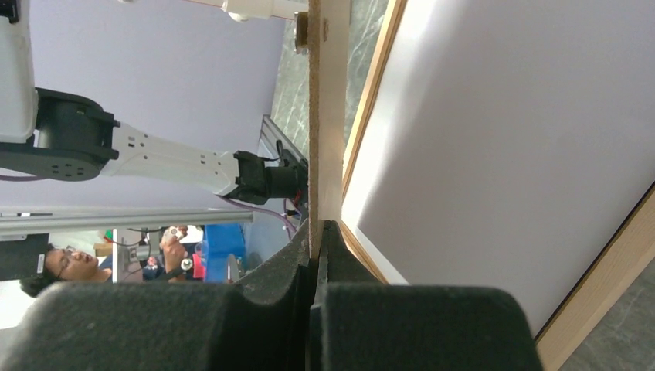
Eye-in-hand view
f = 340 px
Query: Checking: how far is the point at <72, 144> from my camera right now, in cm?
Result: 38.1
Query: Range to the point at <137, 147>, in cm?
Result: 44.6
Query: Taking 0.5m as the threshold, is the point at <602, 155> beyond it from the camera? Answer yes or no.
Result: no
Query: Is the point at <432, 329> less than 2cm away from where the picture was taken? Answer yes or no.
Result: no
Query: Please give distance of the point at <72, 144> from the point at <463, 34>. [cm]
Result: 44.3
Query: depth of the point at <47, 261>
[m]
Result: 0.938
